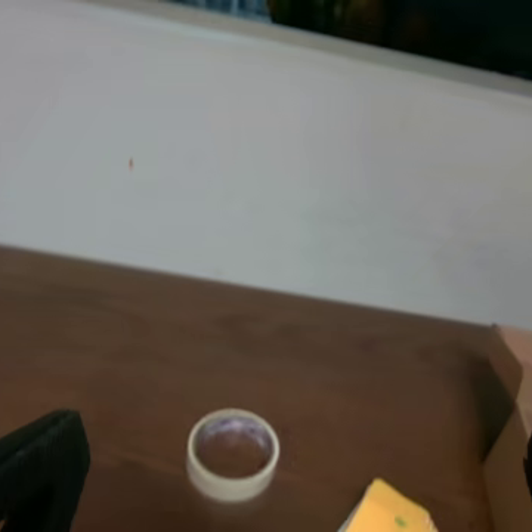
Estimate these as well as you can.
how far to strafe and how far to raise or lower to aim at the small yellow spiral-bound notebook
(a) 3.0 inches to the right, 13.2 inches up
(b) 3.0 inches to the right, 13.2 inches down
(c) 3.0 inches to the left, 13.2 inches down
(d) 3.0 inches to the left, 13.2 inches up
b
What's the approach-axis offset to the small yellow spiral-bound notebook from the fingertips?
(a) 15.2 inches
(b) 3.8 inches
(c) 9.6 inches
(d) 6.1 inches
c
Project the fingertip-to-white tape roll vector onto the approach axis: how long is it?
(a) 12.5 inches
(b) 7.4 inches
a
What side-to-side motion aligns the claw with the white tape roll?
(a) 3.0 inches to the right
(b) 3.0 inches to the left
b
